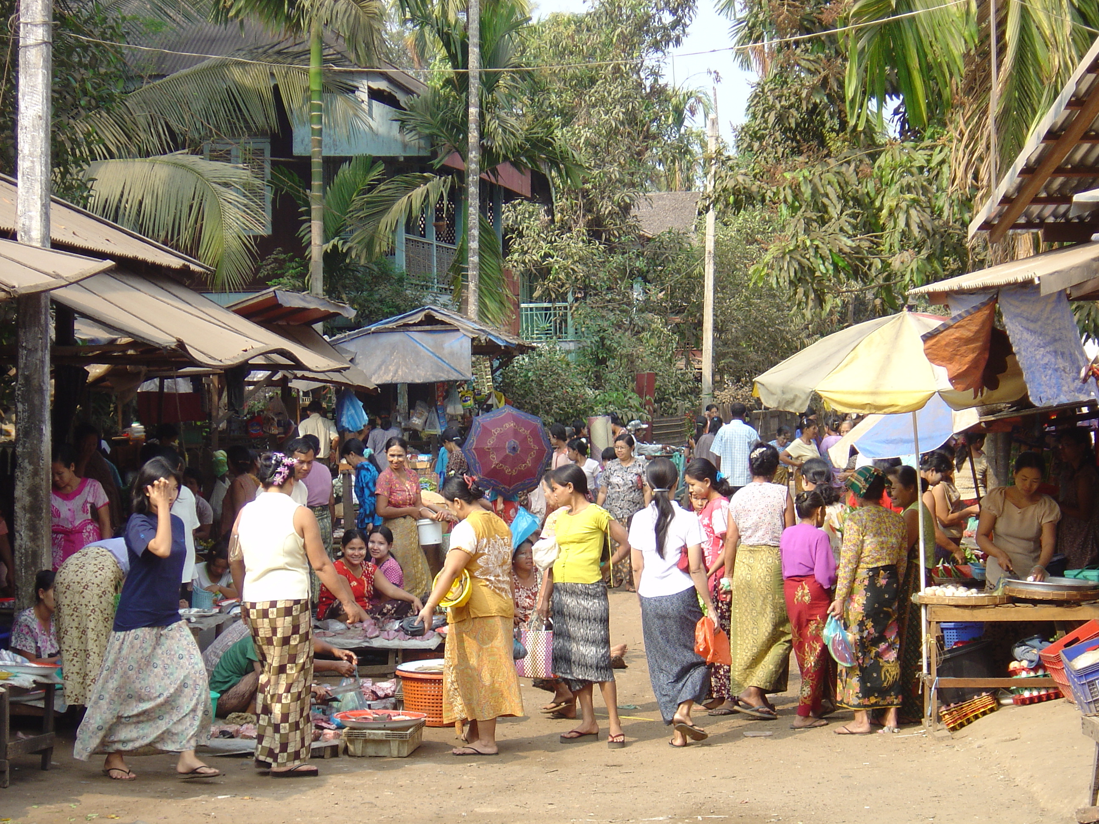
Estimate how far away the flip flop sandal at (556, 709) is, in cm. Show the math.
Opposite edges: (541, 712), (576, 709)
True size: about 24.7 cm
Size in pixels = sqrt((576 - 541)^2 + (712 - 709)^2) = 35 px
Focal length: about 2160 px
Depth = focal length * true size / size in pixels = 2160 * 24.7 / 35 = 1524.3 cm
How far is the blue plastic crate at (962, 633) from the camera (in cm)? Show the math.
Opposite edges: (942, 635), (984, 626)
True size: about 26.8 cm
Size in pixels = sqrt((984 - 942)^2 + (635 - 626)^2) = 43 px
Depth = focal length * true size / size in pixels = 2160 * 26.8 / 43 = 1346.2 cm
